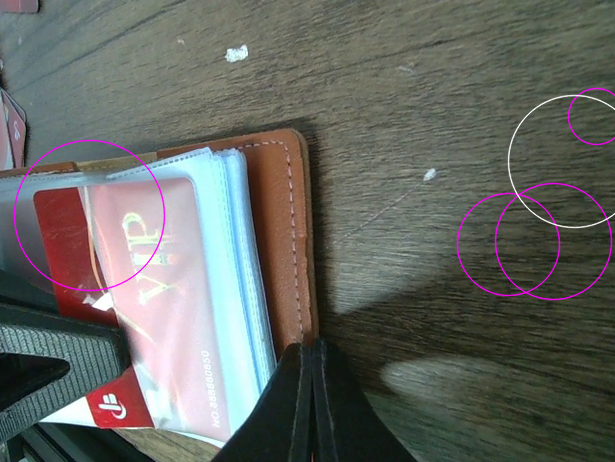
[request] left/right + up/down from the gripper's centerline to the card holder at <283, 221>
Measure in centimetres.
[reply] 0.7 cm to the left and 3.5 cm up in the end effector's frame.
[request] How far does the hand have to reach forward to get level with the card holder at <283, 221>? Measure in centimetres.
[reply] 1.2 cm from the fingertips.
